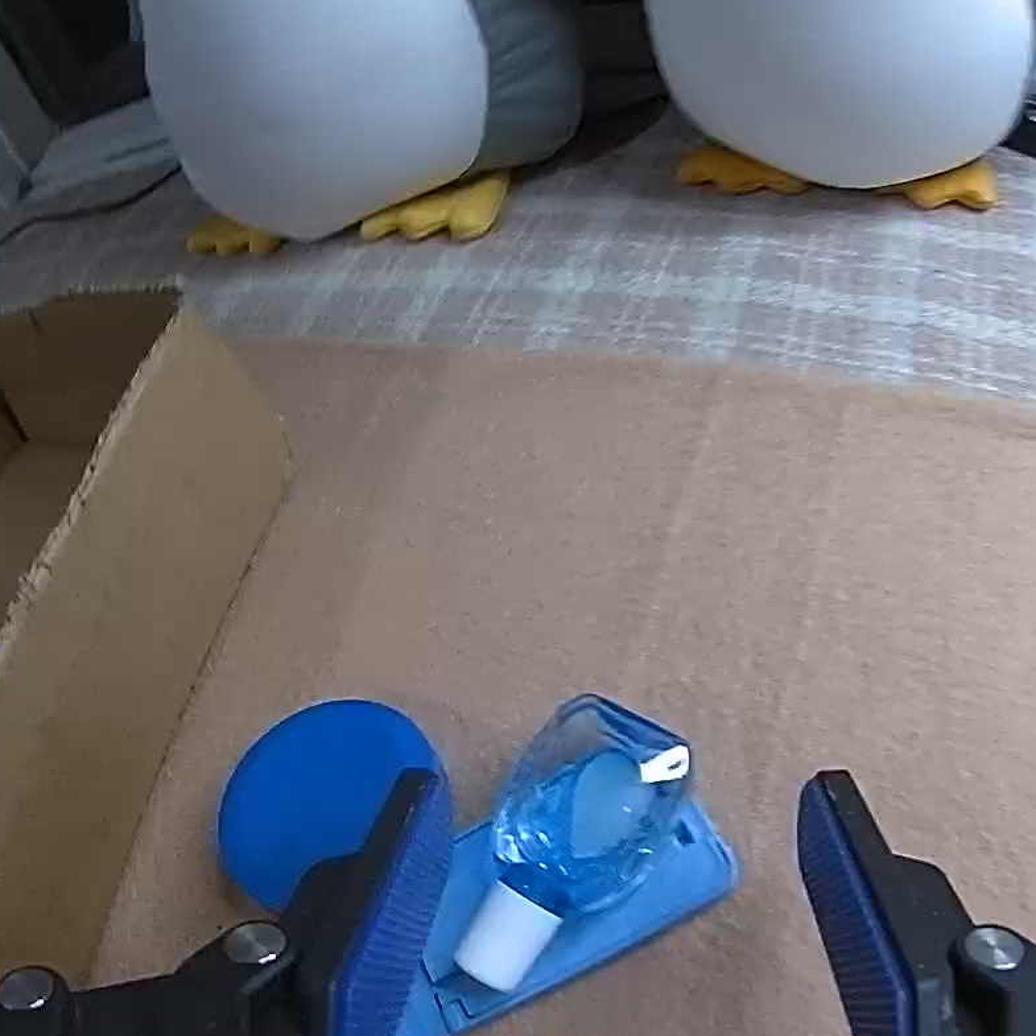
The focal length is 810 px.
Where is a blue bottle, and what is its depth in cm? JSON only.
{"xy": [591, 795], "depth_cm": 13.9}
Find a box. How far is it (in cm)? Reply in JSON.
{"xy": [152, 491], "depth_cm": 15.7}
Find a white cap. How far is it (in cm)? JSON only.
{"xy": [503, 938], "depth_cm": 12.7}
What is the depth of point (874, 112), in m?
0.195
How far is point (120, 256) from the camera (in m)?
0.329
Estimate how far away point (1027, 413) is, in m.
0.181
